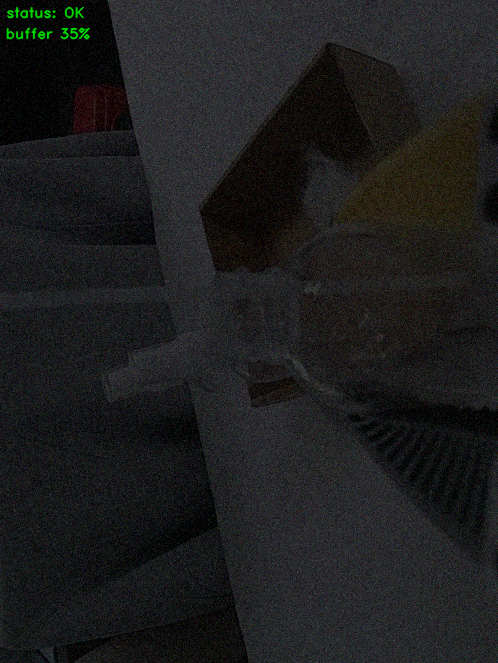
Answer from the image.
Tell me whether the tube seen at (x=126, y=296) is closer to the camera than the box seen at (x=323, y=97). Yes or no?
No.
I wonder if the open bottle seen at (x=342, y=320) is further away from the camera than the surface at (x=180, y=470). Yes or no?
No.
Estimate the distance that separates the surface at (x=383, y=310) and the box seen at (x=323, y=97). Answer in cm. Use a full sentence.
The real-world distance between the surface at (x=383, y=310) and the box seen at (x=323, y=97) is approximately 20.8 centimetres.
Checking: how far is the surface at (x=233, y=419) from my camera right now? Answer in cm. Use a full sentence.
Seen from the camera, the surface at (x=233, y=419) lies at a depth of 44.0 centimetres.
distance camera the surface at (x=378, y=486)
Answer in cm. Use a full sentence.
In this image, the depth of the surface at (x=378, y=486) is roughly 30.2 centimetres.
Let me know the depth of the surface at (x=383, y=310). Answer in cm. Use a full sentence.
The range from the camera to the surface at (x=383, y=310) is 10.1 centimetres.
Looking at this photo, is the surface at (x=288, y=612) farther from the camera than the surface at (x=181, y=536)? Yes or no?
No.
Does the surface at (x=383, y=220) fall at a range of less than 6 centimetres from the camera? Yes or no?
No.
